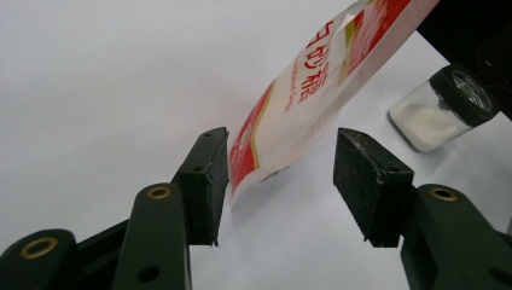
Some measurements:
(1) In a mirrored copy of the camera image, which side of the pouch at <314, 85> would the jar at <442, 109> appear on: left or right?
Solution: Left.
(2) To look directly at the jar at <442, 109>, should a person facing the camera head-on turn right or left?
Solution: Left.
